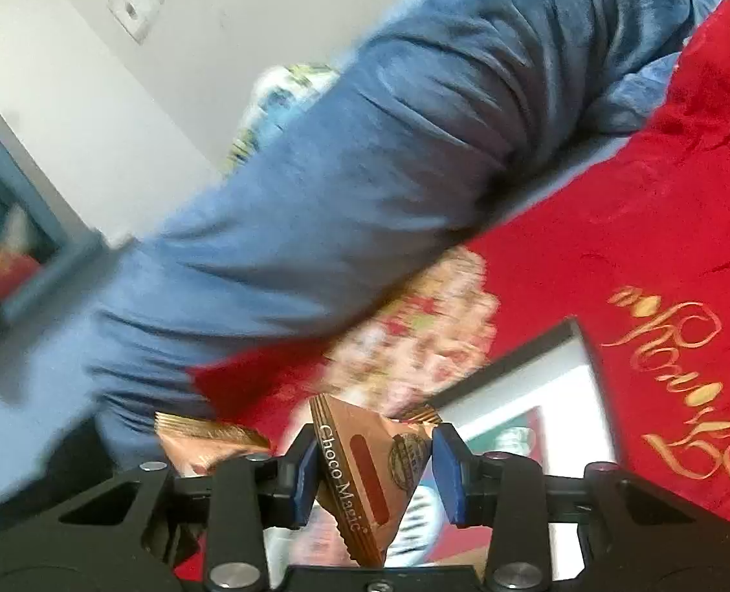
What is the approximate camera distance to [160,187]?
4.430ft

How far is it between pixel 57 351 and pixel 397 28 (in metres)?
1.031

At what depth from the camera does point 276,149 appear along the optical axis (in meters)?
0.614

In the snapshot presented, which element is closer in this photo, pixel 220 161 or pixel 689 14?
pixel 689 14

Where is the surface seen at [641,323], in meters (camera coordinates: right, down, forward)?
(0.187, 0.017, 0.289)

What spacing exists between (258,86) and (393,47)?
566 millimetres

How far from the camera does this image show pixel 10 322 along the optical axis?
2.934ft

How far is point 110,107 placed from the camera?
130.5 centimetres

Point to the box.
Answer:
[586, 377]

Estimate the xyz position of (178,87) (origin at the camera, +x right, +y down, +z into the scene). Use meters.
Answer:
(-0.595, -0.668, 1.355)

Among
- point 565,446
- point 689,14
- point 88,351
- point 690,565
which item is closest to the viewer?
point 690,565

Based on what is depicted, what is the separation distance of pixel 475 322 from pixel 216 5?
3.887 feet

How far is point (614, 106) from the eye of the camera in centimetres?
53.1

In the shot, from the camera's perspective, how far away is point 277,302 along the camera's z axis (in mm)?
675

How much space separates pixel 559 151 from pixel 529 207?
0.137m

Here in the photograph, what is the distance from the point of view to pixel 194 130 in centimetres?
143.9

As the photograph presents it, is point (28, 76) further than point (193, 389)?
Yes

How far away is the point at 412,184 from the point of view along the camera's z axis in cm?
57.9

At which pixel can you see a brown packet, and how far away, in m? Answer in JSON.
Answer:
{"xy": [366, 481], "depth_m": 0.127}
